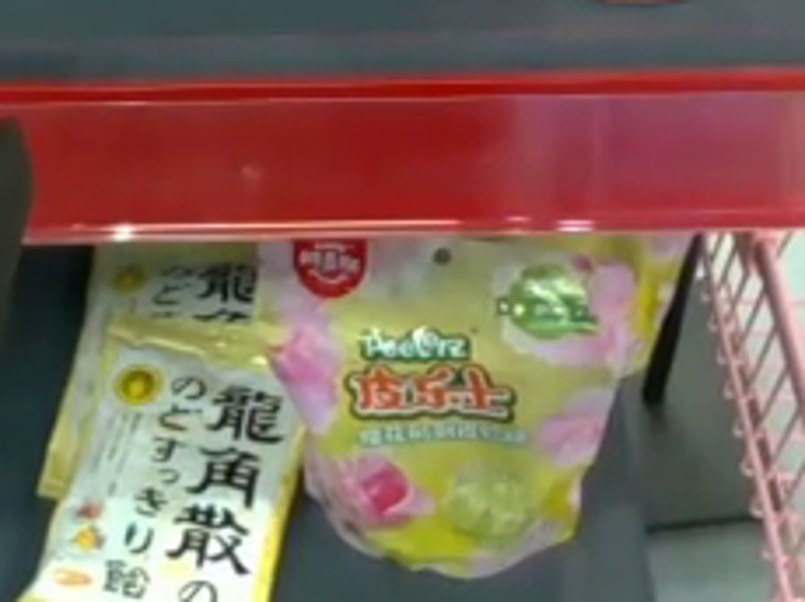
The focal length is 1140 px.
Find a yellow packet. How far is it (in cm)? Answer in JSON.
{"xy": [159, 561], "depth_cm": 59.6}
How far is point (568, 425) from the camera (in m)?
0.54
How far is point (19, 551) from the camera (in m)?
0.62
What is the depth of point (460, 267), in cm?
51.3
